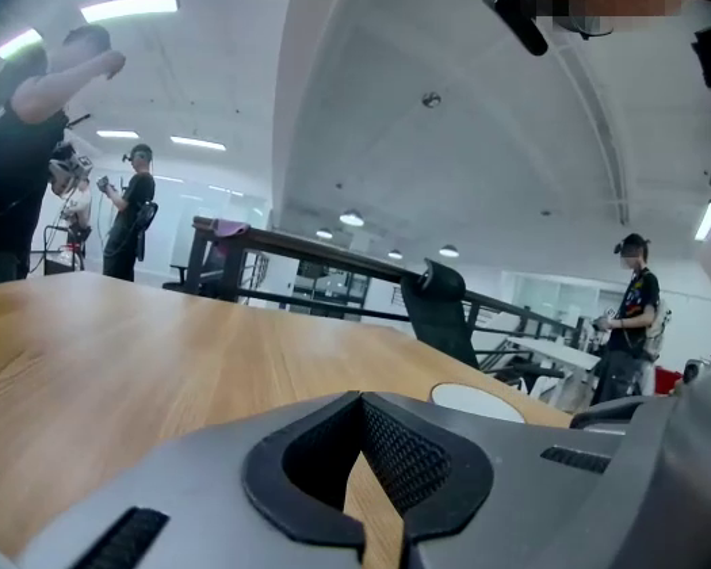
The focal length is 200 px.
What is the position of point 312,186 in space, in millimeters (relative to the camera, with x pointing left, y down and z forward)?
(1017, -2322, 4525)

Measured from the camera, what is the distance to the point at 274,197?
12.347ft

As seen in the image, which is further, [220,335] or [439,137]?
[439,137]

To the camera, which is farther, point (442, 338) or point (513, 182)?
point (513, 182)

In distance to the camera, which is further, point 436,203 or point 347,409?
point 436,203

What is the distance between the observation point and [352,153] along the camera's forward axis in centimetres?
333.2

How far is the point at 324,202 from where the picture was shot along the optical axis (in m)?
5.223

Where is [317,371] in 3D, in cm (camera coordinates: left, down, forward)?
(6.4, 14.8, 32.7)

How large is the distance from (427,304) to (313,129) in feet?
11.282

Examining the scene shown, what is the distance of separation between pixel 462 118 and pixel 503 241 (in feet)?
11.964

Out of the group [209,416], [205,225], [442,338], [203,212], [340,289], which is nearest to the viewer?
[209,416]

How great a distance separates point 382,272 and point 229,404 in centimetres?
82.9

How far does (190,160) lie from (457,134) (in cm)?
529.0

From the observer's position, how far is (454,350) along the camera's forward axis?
0.853 m

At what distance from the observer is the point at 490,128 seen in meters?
2.105

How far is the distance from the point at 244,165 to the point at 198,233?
4546 millimetres

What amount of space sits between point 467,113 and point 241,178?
183.40 inches

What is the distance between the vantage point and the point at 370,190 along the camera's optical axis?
4333mm

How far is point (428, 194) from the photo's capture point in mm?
3984

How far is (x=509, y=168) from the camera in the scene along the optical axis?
2.634m

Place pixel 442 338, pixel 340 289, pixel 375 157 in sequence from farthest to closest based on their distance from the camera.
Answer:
1. pixel 340 289
2. pixel 375 157
3. pixel 442 338

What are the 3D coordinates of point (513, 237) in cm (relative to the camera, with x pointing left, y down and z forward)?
(-396.4, -120.2, 433.6)

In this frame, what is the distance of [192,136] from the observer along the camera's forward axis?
313.1cm
